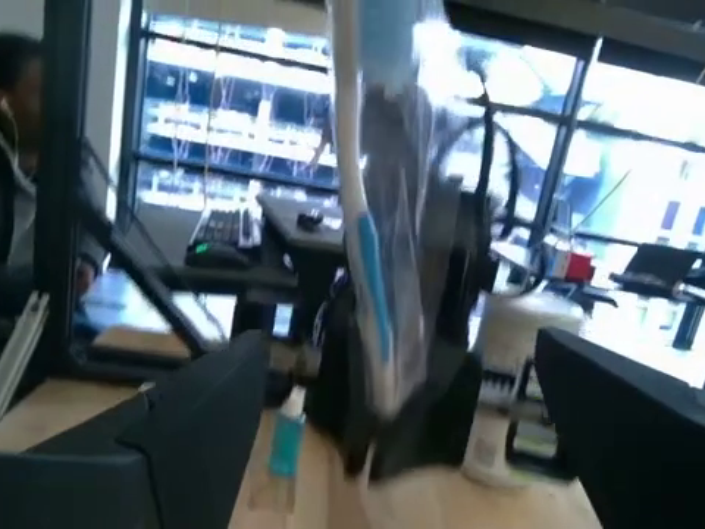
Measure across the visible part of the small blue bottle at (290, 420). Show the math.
Actual span ≈ 9.4 cm
Endpoints: (280, 476), (297, 387)
Span in pixels = √((297 − 280)² + (476 − 387)²) = 91 px
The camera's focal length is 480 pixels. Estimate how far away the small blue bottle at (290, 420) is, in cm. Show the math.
Depth = focal length × actual span / span in pixels = 480 × 9.4 / 91 = 49.6 cm
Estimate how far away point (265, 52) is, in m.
3.23
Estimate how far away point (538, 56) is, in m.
3.45
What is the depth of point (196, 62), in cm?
321.3
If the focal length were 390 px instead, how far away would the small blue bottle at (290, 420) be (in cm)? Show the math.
Depth = focal length × actual span / span in pixels = 390 × 9.4 / 91 = 40.3 cm
